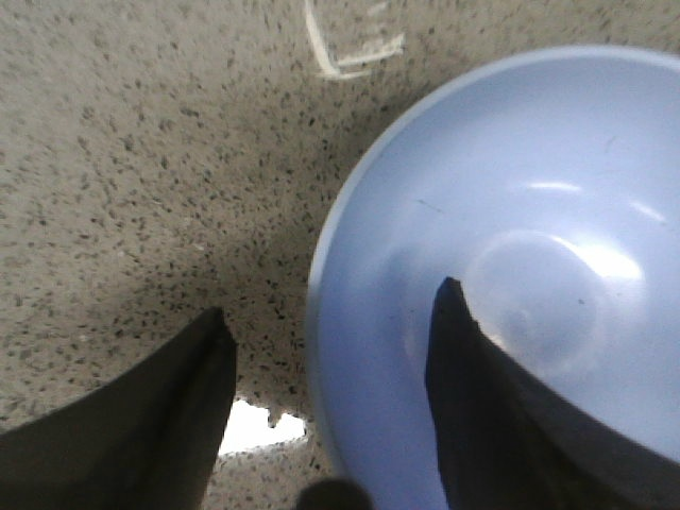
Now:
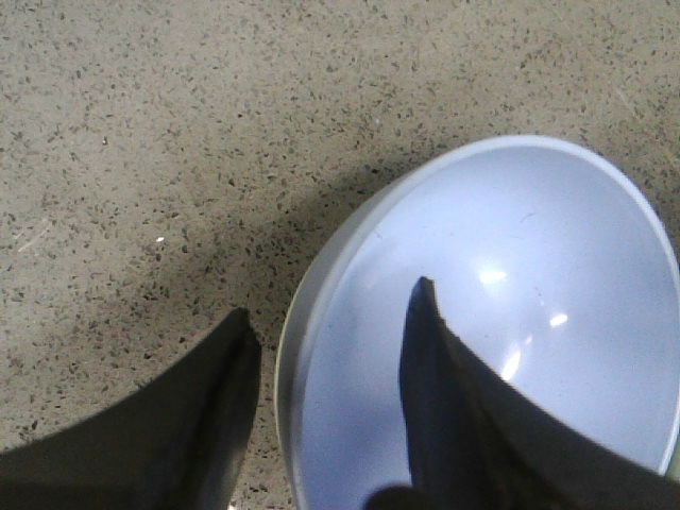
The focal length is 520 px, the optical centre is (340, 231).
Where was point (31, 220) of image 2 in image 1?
out of view
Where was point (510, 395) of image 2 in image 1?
on the gripper
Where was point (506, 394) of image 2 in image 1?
on the gripper
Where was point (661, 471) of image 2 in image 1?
out of view
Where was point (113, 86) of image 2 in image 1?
out of view
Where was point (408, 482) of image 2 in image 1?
out of view
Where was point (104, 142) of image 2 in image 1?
out of view
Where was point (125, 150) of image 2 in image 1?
out of view
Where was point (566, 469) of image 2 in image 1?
on the gripper
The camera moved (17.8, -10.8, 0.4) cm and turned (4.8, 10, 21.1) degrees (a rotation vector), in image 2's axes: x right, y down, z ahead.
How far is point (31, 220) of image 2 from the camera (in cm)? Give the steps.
Match in image 1: out of view, so can't triangulate
Depth by eye ~ 20.3 cm
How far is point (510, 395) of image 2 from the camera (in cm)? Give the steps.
Match in image 1: it moves with the camera, so can't triangulate
Depth by eye ~ 8.3 cm
